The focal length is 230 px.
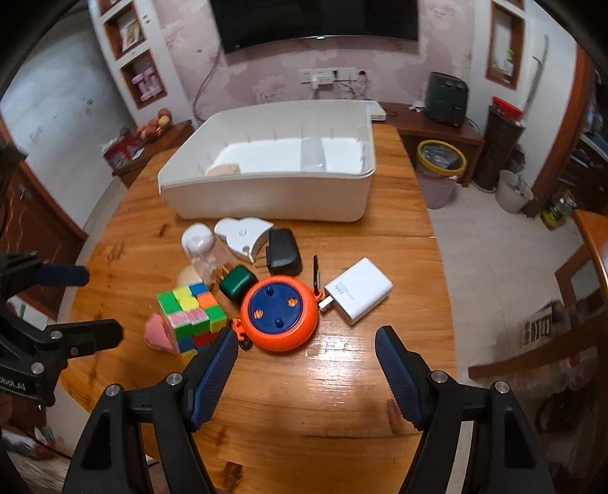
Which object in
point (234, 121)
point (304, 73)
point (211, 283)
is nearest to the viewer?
point (211, 283)

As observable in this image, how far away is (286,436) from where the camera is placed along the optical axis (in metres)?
0.18

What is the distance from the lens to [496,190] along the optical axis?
1100 millimetres

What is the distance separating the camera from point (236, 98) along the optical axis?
1.15 meters

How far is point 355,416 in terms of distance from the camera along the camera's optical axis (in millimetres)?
186

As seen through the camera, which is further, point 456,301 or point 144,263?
point 456,301

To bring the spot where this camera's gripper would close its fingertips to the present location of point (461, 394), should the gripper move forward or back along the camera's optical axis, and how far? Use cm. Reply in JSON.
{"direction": "back", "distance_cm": 7.0}

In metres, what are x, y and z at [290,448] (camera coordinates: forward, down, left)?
(0.175, 0.171, 0.016)

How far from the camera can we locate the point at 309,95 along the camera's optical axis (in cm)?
114.4

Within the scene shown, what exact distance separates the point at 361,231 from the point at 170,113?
1.57 m

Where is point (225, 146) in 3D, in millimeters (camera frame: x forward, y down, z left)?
(444, -268, 182)

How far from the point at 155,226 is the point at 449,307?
1.527 feet

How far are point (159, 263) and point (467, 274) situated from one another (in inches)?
45.07

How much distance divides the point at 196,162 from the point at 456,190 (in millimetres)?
1408

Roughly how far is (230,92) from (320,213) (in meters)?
1.42

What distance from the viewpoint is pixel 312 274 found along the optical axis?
26.9 centimetres

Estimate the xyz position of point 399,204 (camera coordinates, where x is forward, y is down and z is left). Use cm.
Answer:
(31.1, -9.2, -13.1)

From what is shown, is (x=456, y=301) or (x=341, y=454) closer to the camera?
(x=341, y=454)

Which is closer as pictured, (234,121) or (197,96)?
(234,121)

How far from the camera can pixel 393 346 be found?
91 mm

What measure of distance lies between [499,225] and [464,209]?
0.25 metres

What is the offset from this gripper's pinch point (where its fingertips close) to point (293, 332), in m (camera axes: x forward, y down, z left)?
(0.075, 0.021, 0.014)

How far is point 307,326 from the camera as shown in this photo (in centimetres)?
21.0

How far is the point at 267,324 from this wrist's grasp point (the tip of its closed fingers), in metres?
0.09

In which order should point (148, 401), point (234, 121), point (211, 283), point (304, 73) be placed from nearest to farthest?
point (148, 401)
point (211, 283)
point (234, 121)
point (304, 73)

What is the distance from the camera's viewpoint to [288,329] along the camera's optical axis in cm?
20.6

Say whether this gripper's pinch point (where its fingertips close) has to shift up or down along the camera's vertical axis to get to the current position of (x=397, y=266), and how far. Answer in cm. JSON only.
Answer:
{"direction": "up", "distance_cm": 3.9}
